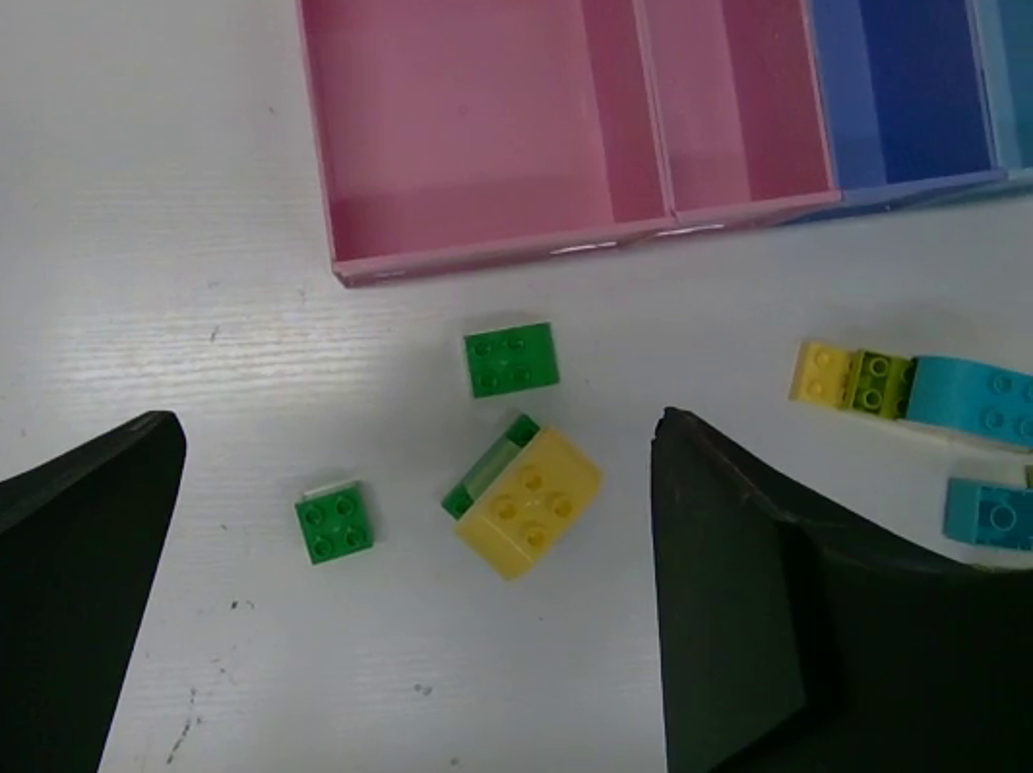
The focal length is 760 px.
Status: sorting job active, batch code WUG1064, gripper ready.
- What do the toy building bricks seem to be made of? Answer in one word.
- Plastic
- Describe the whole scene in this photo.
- Green, yellow and blue toy building bricks lie on a white surface with faint grain and some dark marks. Open pink and blue compartments are along the top, and dark gripper fingers come in from the left and right edges.
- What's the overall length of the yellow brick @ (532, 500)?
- 6.0 centimeters.
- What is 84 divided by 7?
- It is 12
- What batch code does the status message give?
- WUG1064
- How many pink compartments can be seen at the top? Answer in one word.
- Two
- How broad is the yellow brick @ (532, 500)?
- 3.5 centimeters.
